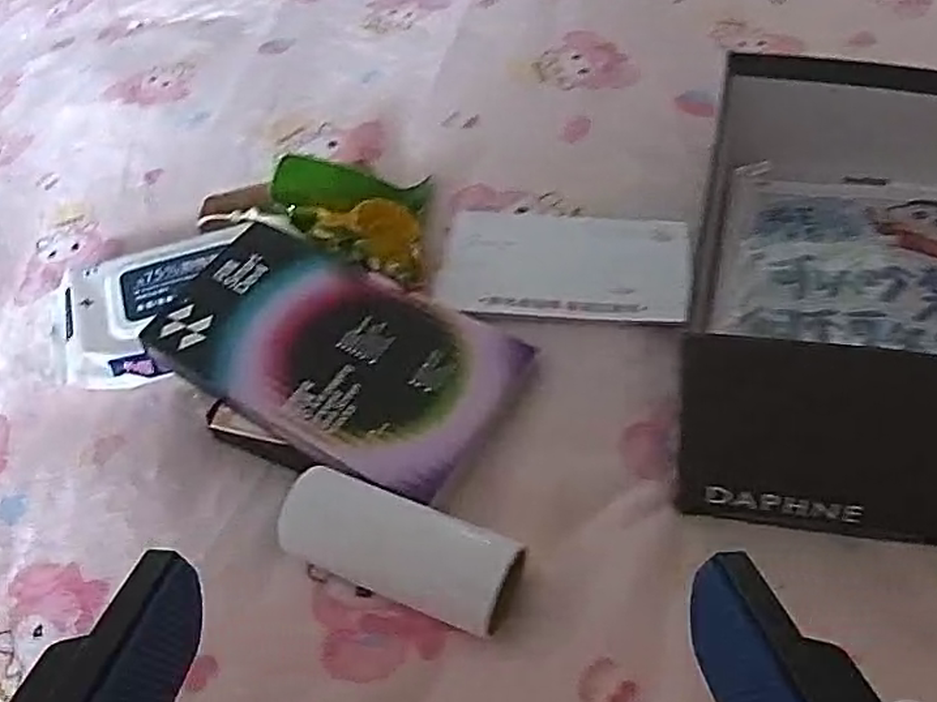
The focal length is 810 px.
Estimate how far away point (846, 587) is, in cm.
30.2
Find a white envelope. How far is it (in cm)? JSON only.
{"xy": [573, 265], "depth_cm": 44.4}
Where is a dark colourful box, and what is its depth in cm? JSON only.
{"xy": [351, 369], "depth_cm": 38.9}
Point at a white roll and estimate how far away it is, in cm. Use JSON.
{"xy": [397, 552], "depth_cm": 32.3}
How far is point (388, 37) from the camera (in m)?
0.66
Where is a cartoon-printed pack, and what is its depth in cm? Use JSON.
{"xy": [860, 291], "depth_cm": 36.8}
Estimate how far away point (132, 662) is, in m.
0.09
